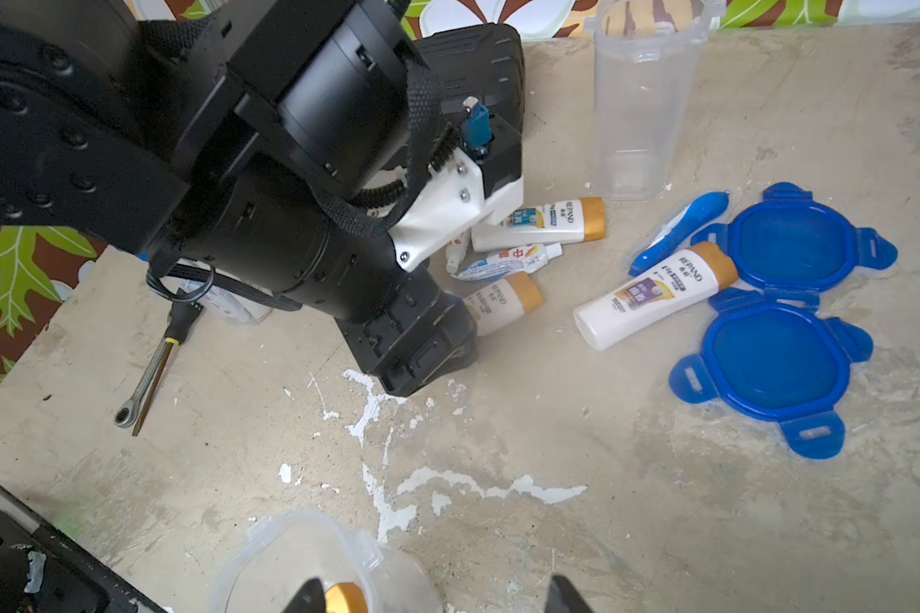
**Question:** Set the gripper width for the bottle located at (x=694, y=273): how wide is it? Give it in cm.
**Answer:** 3.6 cm wide.

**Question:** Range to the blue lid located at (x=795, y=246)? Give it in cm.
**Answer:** The depth is 33.4 cm.

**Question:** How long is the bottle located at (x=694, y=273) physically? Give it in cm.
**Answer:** About 12.3 cm, I think.

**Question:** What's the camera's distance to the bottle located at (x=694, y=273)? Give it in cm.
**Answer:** Somewhere near 32.7 cm.

